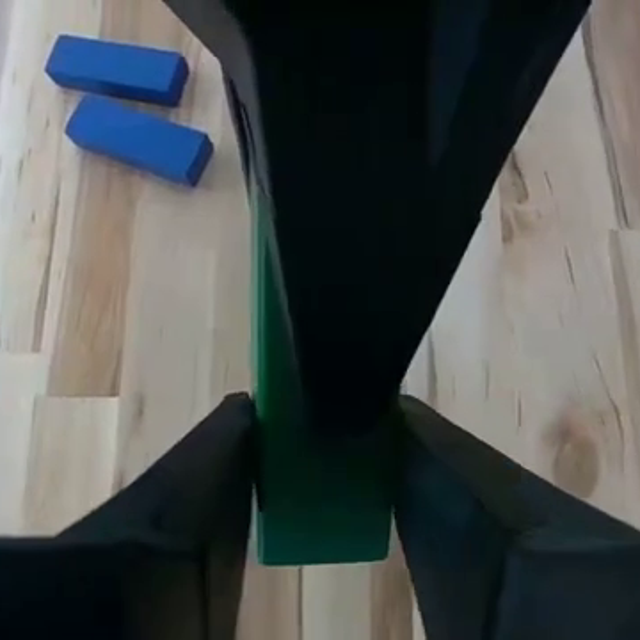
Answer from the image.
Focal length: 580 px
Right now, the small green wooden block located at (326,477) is 1.8 centimeters from the gripper tips.
